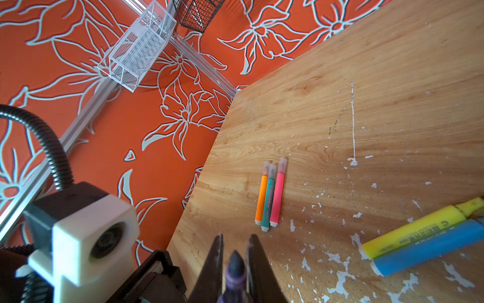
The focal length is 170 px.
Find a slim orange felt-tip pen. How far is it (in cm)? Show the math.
Pixel: (259, 210)
Edge pixels: (257, 224), (267, 161)
Size in pixels = sqrt((267 - 257)^2 + (224 - 161)^2) = 64 px
Actual size: about 13.4 cm
Depth = focal length * actual size / size in pixels = 170 * 13.4 / 64 = 35.6 cm
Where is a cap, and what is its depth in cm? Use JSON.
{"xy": [283, 162], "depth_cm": 37.2}
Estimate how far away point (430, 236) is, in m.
0.169
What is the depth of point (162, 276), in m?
0.137
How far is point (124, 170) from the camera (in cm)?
60.2
